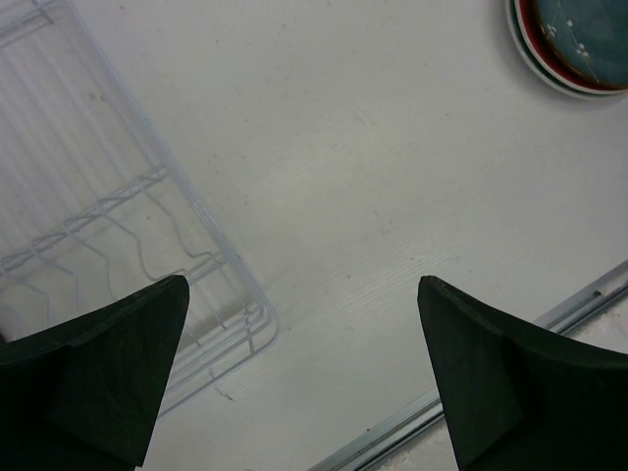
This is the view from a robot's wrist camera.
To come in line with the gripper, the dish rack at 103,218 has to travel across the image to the right.
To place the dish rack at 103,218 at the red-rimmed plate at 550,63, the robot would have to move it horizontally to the right in the image.
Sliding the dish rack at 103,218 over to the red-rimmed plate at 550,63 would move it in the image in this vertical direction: up.
